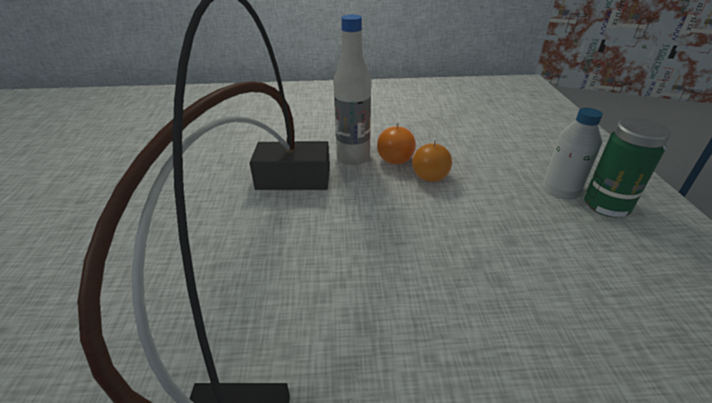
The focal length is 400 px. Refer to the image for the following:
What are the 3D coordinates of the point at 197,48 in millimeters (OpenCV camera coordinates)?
(-389, -377, 974)

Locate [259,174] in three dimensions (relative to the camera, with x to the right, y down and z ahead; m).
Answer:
(-0.148, -0.042, 0.606)

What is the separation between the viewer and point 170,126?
0.332m

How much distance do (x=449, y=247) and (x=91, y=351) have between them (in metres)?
0.400

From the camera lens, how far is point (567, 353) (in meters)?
0.401

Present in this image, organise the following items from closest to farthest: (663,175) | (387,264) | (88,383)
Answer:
(88,383), (387,264), (663,175)

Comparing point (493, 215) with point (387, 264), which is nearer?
point (387, 264)

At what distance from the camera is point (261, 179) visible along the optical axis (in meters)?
0.612

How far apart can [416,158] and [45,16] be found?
931 millimetres

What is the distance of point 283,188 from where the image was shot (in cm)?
62.2

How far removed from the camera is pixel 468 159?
2.279 feet

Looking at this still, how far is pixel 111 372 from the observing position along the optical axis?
0.837 ft

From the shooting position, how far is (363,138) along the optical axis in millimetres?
658

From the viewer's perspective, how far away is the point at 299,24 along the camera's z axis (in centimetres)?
95.4

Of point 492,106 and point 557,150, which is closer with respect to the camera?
point 557,150

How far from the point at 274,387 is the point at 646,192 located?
2.014 feet

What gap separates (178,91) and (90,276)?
0.438 feet
